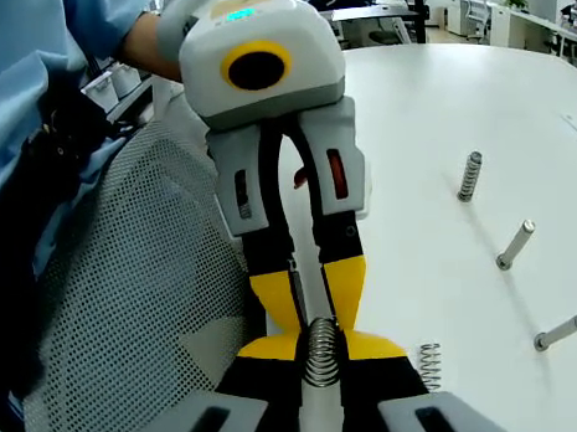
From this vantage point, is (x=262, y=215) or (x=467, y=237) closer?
(x=262, y=215)

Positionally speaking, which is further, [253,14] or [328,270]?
[328,270]

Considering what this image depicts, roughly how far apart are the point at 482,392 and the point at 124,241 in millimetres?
297

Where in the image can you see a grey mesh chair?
(134,313)

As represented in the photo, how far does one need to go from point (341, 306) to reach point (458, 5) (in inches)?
181.04

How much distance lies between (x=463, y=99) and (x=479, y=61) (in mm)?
296

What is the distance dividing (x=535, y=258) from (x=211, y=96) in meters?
0.29

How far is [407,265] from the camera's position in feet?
0.68

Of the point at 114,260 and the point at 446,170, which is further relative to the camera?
the point at 446,170

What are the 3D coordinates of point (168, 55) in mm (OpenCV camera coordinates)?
(-62, -77, 101)

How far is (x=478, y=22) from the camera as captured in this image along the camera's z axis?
7.429 ft

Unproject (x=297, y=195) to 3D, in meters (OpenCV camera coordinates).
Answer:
(0.010, -0.023, 0.295)

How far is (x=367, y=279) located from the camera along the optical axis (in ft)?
0.69

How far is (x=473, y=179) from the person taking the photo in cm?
20.4

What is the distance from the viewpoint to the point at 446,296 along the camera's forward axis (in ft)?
0.58

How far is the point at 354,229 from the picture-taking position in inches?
4.78

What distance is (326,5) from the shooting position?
1.51m

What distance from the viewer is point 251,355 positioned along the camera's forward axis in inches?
3.20
